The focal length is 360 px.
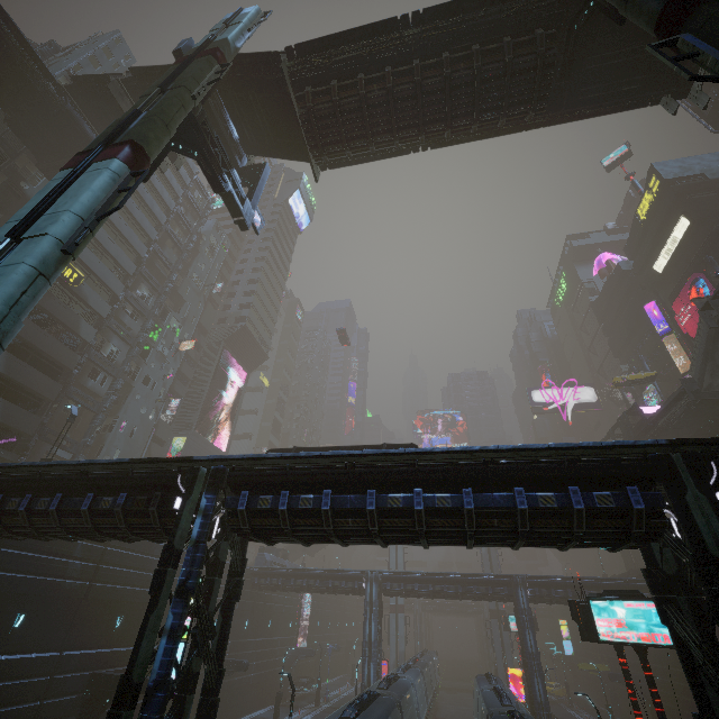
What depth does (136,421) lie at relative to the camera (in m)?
40.5

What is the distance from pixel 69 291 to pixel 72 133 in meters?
12.6

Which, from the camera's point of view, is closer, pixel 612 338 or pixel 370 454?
pixel 370 454

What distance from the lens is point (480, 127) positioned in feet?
59.5

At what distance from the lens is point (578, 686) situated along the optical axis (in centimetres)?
5803

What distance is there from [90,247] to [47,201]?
31278 mm

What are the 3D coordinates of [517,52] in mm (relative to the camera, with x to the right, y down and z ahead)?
(6778, -13194, 15438)

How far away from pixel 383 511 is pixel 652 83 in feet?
74.4

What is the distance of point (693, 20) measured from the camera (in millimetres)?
7062

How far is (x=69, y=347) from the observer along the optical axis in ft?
102

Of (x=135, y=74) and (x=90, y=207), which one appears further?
(x=135, y=74)

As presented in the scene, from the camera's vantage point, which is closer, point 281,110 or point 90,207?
point 90,207

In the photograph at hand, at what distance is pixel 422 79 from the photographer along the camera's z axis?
54.1 feet

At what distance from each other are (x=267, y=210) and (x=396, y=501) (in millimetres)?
78473

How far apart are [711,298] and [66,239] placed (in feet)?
114

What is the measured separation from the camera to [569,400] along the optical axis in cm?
7750

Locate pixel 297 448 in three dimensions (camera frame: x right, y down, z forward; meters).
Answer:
(-3.13, 4.49, 18.06)

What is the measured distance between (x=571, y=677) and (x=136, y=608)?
75.7 m

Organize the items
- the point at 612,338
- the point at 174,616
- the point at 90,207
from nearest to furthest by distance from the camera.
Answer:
1. the point at 90,207
2. the point at 174,616
3. the point at 612,338

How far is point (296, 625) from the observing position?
4778 cm

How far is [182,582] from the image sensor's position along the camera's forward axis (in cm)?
1011

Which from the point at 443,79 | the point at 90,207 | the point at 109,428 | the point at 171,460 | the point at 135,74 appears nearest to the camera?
the point at 90,207

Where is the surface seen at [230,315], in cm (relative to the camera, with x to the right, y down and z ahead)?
(-2121, -732, 5928)
